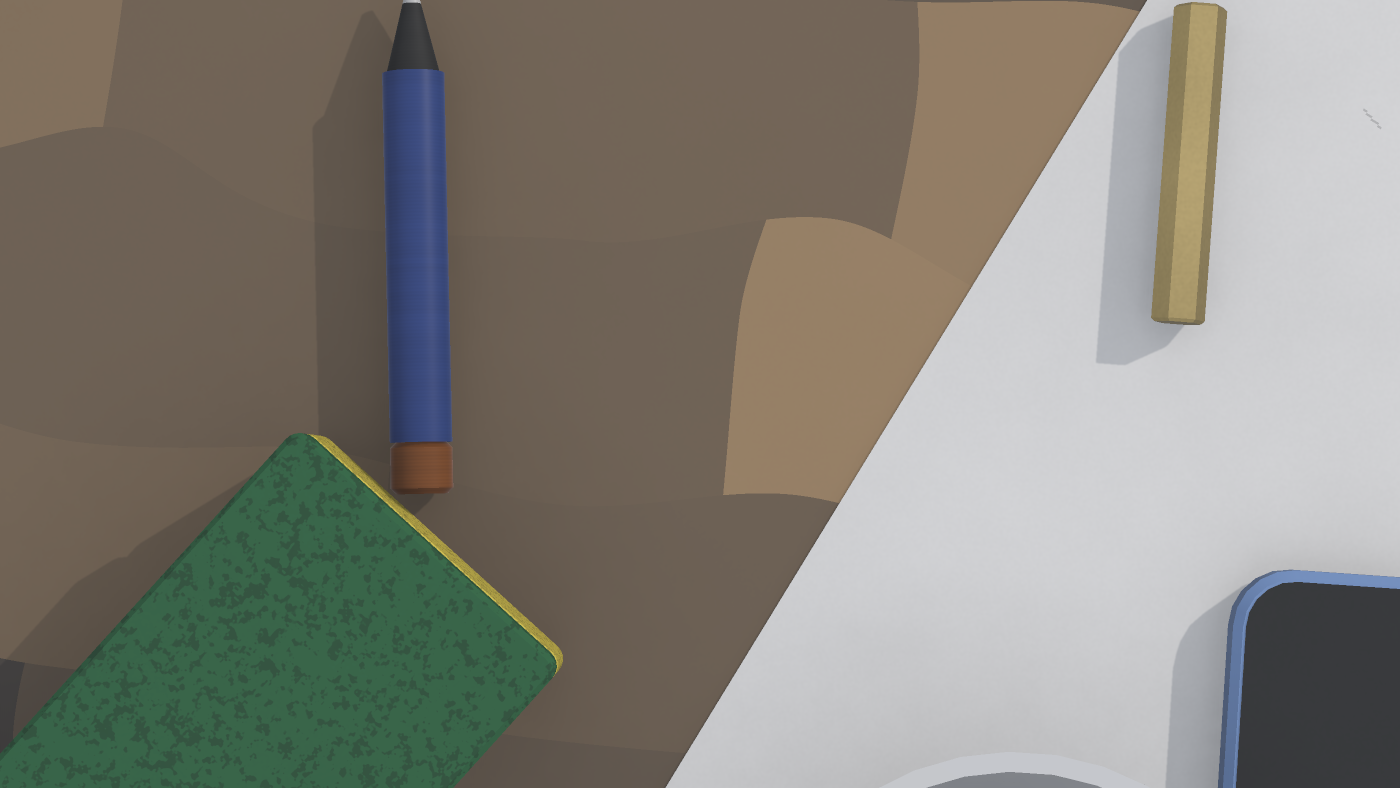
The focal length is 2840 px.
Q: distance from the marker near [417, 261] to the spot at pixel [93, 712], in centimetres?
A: 9.6 centimetres
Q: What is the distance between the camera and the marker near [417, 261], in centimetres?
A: 50.5 centimetres
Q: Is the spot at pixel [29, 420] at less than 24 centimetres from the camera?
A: no
